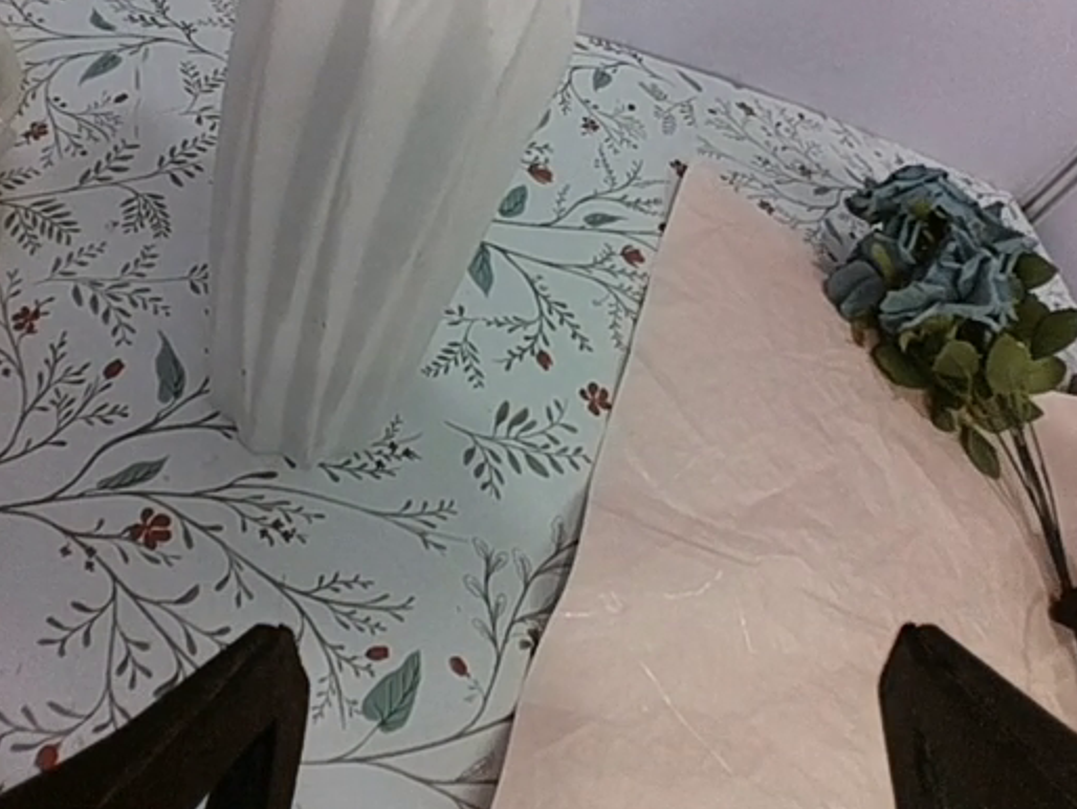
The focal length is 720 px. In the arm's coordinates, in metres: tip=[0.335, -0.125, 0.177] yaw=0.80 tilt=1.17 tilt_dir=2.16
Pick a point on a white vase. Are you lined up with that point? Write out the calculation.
White vase: at (409, 5)
Where the gripper would land if lowered vertically: (376, 734)
Offset right in the image ≈ -0.050 m, after correcting for the viewing angle (in raw pixels, the point is right of the landing spot)
Offset up in the image ≈ 0.100 m
Image right, in the arm's axes = (cos(yaw), sin(yaw)) = (cos(0.80), sin(0.80)) = (0.697, 0.717)
Image up, in the arm's axes = (-sin(yaw), cos(yaw)) = (-0.717, 0.697)
Move = offset right × image right + offset up × image up = -0.050 × (0.697, 0.717) + 0.100 × (-0.717, 0.697) = (-0.107, 0.034) m
Goal = tip + move = (0.335, -0.125) + (-0.107, 0.034) = (0.228, -0.091) m
Length of the move = √((-0.107)² + 0.034²) = 0.112 m
Lined up (within 0.02 m)? 0.112 ≥ 0.02, so no
